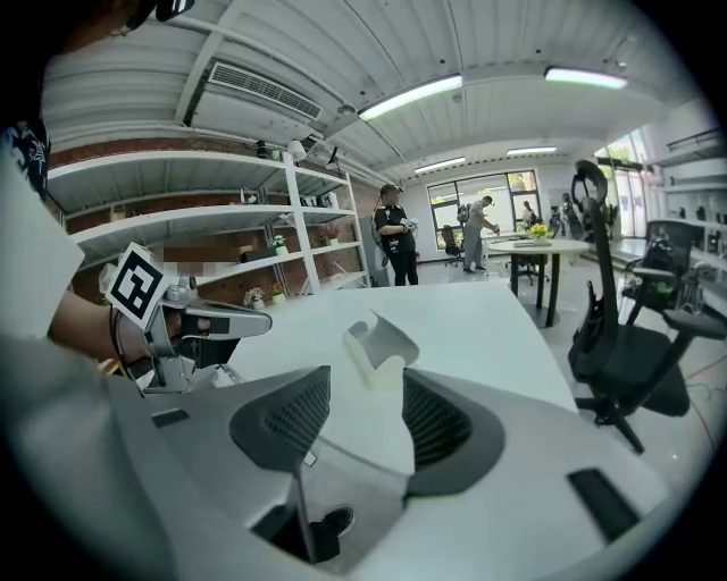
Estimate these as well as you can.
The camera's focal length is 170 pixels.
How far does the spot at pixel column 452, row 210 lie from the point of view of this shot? approx. 495 centimeters
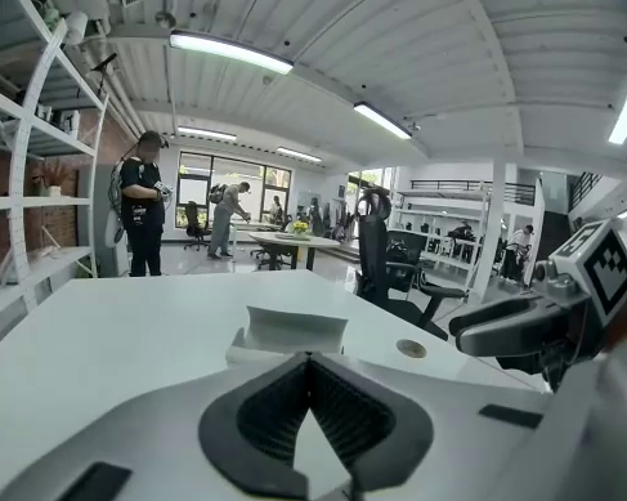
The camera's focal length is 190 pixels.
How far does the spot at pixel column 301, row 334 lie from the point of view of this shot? approx. 29 centimeters
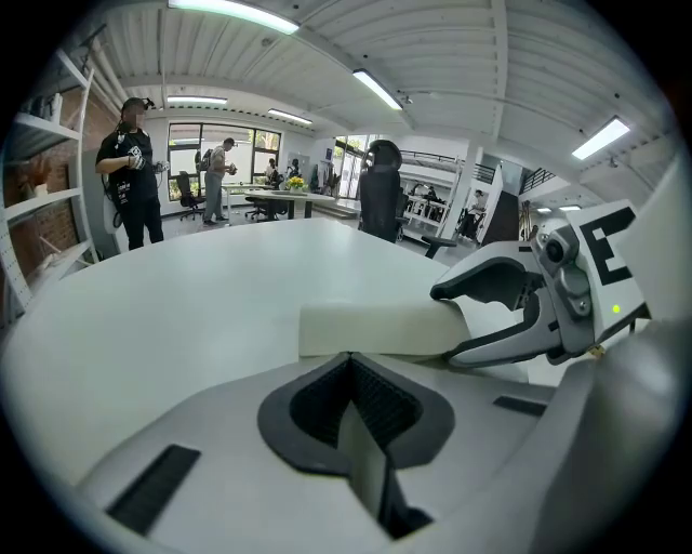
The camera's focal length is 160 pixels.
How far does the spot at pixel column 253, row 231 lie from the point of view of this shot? approx. 35 centimeters
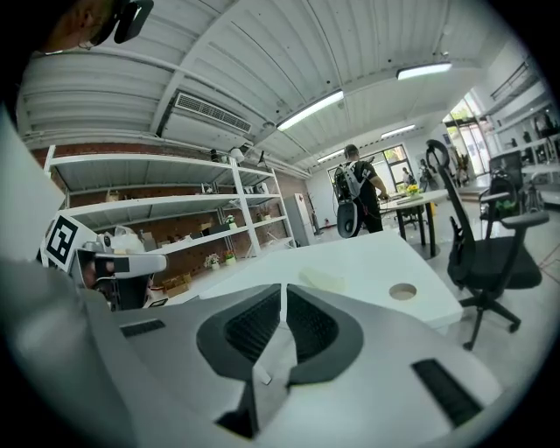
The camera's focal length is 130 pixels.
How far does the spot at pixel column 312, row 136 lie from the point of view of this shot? approx. 324 centimeters
